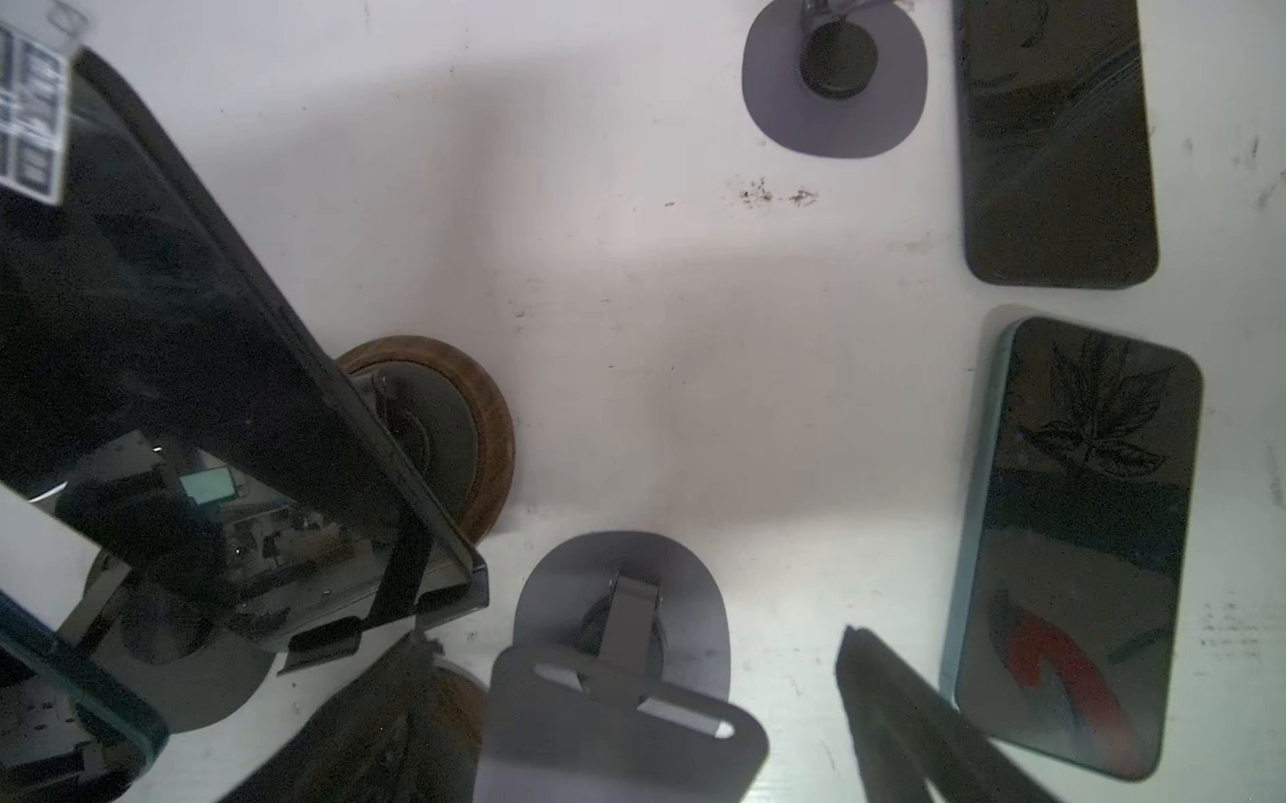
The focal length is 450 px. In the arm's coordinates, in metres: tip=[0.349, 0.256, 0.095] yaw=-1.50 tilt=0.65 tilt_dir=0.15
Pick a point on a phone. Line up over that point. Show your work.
Phone: at (1065, 597)
Where the gripper would land: (648, 580)
Error right in the picture ≈ 0.150 m
Error up in the picture ≈ -0.007 m
Picture right, in the arm's axes = (cos(yaw), sin(yaw)) = (cos(-1.50), sin(-1.50)) = (0.071, -0.997)
Picture up, in the arm's axes = (-sin(yaw), cos(yaw)) = (0.997, 0.071)
Move = error right * picture right + error up * picture up = 0.150 * (0.071, -0.997) + (-0.007) * (0.997, 0.071) = (0.004, -0.150) m
Target = tip + move = (0.349, 0.256) + (0.004, -0.150) = (0.353, 0.106) m
Distance to move = sqrt(0.004^2 + (-0.150)^2) = 0.150 m
Already lined up (within 0.02 m)? 0.150 >= 0.02, so no
